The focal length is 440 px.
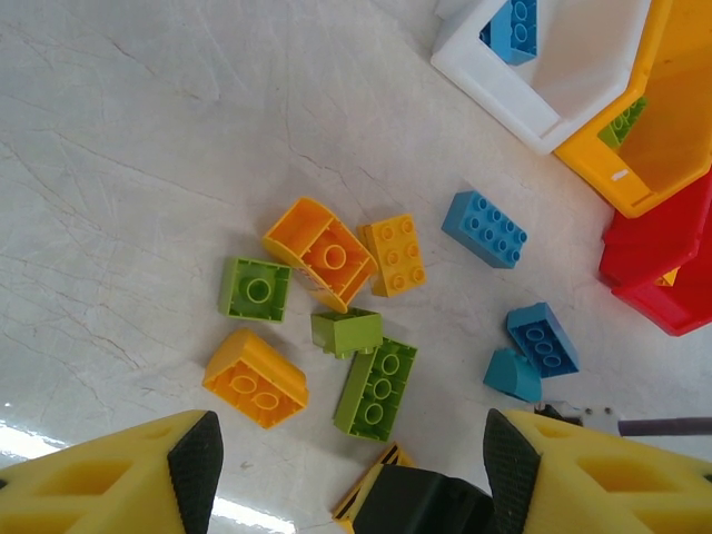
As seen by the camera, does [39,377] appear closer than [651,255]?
Yes

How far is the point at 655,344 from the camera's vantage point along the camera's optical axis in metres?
0.473

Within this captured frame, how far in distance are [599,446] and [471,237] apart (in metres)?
0.249

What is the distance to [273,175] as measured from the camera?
10.10 inches

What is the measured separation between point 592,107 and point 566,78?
3.6cm

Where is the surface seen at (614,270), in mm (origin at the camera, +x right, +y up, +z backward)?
(245, -2, -400)

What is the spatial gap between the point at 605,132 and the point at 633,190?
57 mm

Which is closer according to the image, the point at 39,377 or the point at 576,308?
the point at 39,377

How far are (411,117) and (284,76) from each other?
0.094 metres

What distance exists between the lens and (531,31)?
0.328 meters

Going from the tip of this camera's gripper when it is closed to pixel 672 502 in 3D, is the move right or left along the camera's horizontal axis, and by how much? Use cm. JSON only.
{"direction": "right", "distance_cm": 4.1}

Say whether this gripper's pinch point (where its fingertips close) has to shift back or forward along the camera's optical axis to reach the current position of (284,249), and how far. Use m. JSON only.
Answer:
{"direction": "forward", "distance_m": 0.129}

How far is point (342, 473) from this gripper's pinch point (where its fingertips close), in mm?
217

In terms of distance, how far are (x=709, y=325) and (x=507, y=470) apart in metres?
0.616

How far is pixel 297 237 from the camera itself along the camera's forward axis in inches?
9.13

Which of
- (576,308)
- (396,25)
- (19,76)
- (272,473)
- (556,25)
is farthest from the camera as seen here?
(576,308)

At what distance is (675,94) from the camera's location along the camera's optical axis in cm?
39.8

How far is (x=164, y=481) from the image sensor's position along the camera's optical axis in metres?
0.066

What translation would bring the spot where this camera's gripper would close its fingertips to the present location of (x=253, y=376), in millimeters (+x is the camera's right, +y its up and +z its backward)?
(-50, -20, -132)

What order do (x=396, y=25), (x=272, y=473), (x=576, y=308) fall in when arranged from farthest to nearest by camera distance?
(x=576, y=308)
(x=396, y=25)
(x=272, y=473)

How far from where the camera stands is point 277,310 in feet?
0.780

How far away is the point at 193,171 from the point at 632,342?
45.4cm

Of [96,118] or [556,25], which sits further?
[556,25]

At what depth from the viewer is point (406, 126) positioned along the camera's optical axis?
0.302 meters

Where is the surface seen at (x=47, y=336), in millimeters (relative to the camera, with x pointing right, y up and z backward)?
(-143, -32, -205)

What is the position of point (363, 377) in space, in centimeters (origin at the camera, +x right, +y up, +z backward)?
(0.8, -6.7, -26.8)

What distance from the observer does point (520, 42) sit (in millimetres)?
321
